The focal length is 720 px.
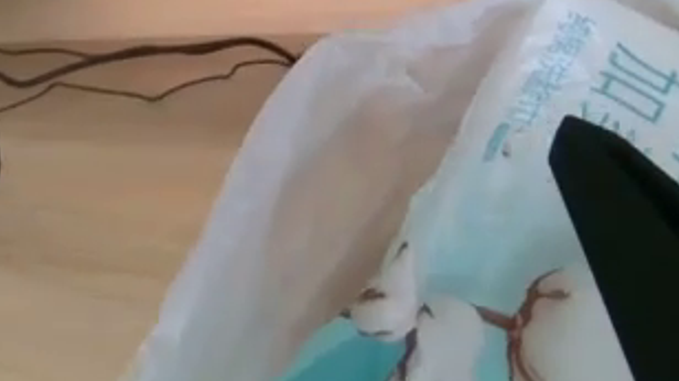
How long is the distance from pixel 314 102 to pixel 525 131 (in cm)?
10.7

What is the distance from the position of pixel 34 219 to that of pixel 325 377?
318mm

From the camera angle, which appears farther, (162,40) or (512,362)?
(162,40)

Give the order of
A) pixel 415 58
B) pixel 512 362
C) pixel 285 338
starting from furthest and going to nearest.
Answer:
pixel 415 58, pixel 285 338, pixel 512 362

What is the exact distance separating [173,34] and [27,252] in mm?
253

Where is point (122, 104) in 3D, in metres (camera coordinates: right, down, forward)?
(-0.175, -0.069, 0.557)

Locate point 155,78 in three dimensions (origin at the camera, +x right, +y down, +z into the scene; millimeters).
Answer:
(-155, -94, 586)

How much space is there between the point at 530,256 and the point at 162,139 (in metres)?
0.36

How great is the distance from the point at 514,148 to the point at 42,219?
1.082 feet

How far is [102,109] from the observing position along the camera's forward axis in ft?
1.82

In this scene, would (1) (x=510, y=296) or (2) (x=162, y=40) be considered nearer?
(1) (x=510, y=296)

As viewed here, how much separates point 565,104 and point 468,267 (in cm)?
5.9

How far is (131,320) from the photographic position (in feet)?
1.18

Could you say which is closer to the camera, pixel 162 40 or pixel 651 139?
pixel 651 139

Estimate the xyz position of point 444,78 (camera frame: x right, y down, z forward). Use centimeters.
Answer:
(4.8, -5.4, 35.5)

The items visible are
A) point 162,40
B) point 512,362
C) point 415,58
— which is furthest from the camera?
point 162,40

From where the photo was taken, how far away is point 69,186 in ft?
1.54

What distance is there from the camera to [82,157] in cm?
49.9

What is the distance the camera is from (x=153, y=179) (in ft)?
1.52

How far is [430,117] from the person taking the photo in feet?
1.17

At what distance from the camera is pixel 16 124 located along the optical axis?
556mm

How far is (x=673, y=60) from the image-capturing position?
0.23 m

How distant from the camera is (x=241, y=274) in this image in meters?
0.22
